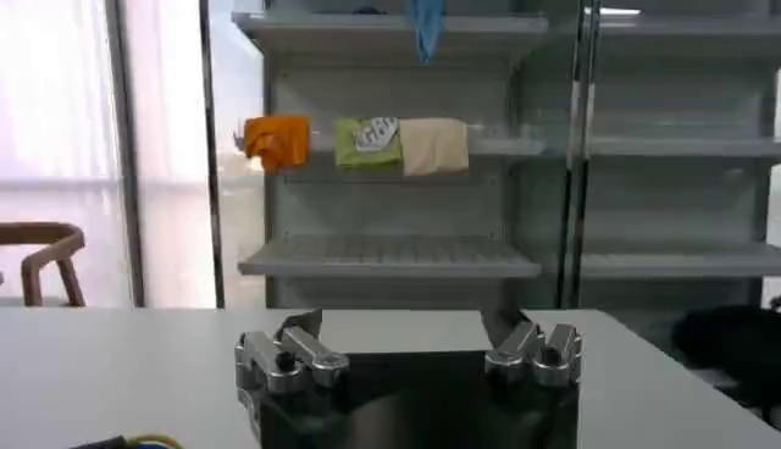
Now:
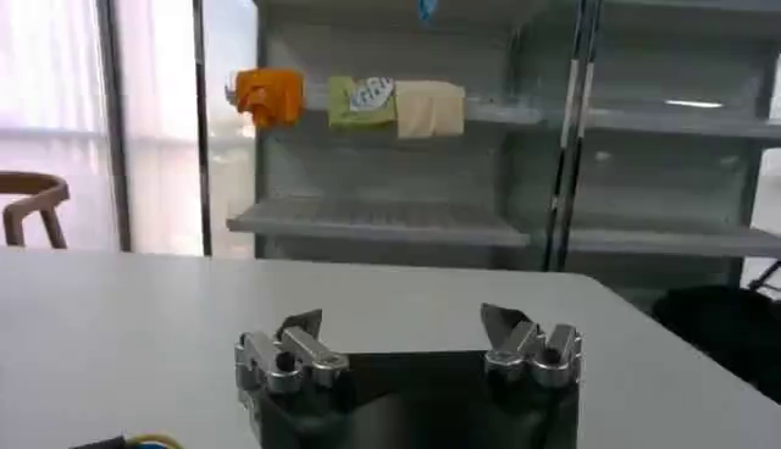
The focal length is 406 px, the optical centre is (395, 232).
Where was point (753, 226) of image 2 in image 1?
[769, 244]
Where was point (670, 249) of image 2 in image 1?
[685, 273]
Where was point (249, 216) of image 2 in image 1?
[260, 258]
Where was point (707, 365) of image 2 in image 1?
[737, 410]
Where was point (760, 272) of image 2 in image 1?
[780, 291]
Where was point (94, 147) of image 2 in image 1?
[108, 192]
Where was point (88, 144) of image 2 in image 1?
[102, 190]
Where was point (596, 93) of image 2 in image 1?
[598, 121]
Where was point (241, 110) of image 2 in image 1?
[249, 155]
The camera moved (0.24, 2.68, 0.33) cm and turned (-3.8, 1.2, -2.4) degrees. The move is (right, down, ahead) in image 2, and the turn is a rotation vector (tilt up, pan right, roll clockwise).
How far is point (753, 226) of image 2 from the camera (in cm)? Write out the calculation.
Match in image 1: (769, 244)
Lens distortion: small
With the camera's turn undone = (769, 244) rotated by (3.8, -1.2, 2.4) degrees = (753, 232)
Disparity in y = 232 − 226 = 6 px, too small to triangulate
Estimated depth ≈ 159.0 cm
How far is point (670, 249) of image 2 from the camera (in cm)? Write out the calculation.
Match in image 1: (685, 273)
Lens distortion: small
With the camera's turn undone = (685, 273) rotated by (3.8, -1.2, 2.4) degrees = (669, 257)
Disparity in y = 257 − 249 = 8 px, too small to triangulate
Estimated depth ≈ 124.5 cm
